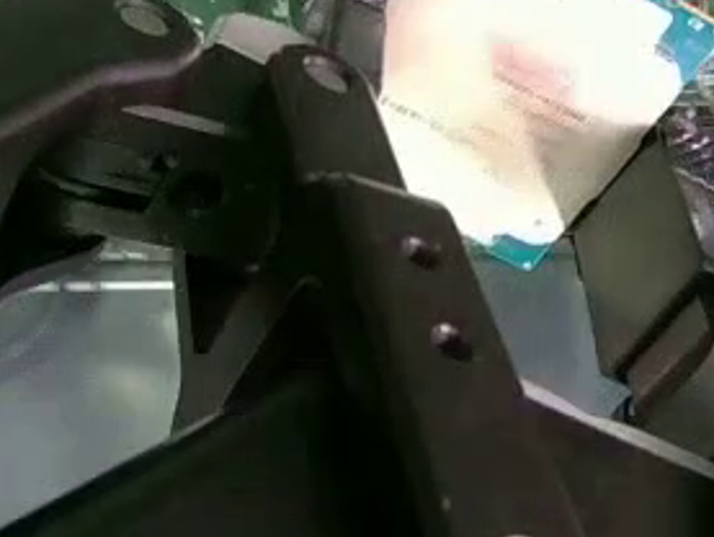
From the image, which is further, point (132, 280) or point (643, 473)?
point (132, 280)

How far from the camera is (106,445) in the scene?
246 millimetres

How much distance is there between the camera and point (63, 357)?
0.884ft

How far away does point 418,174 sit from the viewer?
15.4 cm

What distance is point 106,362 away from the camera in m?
0.267

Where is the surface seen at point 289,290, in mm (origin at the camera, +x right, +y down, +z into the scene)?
(-6, 2, 92)

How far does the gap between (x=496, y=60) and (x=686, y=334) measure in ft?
0.150

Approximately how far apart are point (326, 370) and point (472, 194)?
8.0 cm

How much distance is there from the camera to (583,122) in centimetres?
14.6

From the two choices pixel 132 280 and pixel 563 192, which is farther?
pixel 132 280

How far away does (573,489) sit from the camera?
8.2cm

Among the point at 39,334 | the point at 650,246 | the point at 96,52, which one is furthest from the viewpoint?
the point at 39,334

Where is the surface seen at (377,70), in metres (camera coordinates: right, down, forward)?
(0.003, -0.024, 0.122)

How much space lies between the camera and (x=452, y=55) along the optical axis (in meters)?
0.140

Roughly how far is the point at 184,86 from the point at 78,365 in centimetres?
17.6

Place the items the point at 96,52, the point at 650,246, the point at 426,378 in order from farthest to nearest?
the point at 650,246 > the point at 96,52 > the point at 426,378

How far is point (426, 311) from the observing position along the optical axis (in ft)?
0.262

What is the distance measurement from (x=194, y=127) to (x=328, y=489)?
0.141 ft

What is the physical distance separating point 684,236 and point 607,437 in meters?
0.050

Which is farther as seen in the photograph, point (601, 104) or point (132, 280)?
point (132, 280)

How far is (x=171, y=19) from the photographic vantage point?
10.5 centimetres

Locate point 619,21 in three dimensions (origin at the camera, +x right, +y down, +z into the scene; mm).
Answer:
(36, -33, 135)

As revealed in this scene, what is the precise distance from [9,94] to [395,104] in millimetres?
71
